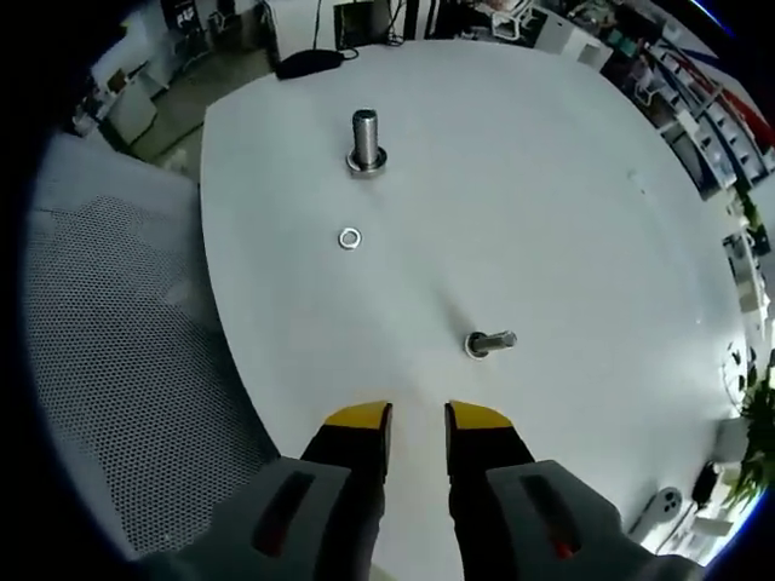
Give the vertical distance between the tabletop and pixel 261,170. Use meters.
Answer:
Its height is 0.000 metres.
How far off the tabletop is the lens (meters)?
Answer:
It's 0.185 metres up.
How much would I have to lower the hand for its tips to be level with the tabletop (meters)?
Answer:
I'd estimate 0.048 metres.
